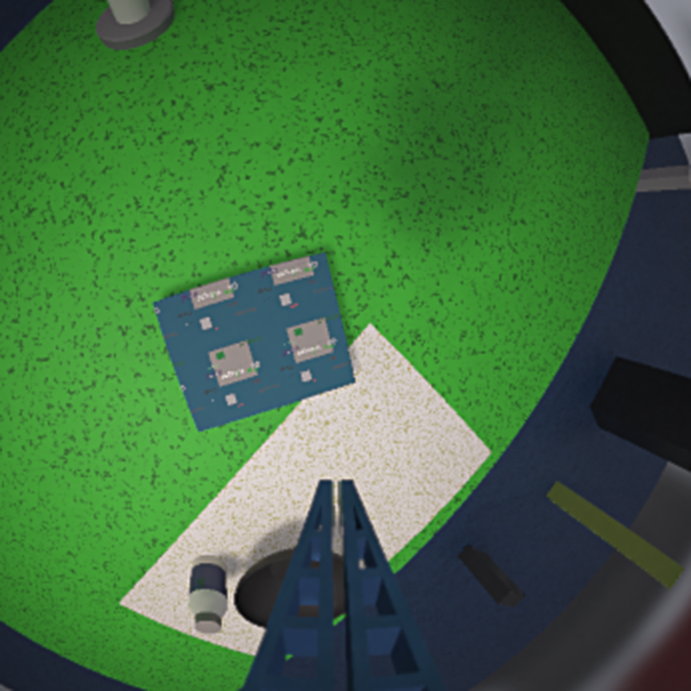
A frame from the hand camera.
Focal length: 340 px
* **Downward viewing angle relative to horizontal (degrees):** 70
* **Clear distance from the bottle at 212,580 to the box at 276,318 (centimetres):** 18.5
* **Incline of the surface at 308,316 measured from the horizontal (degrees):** 0
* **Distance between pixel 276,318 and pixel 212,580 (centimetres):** 30.4
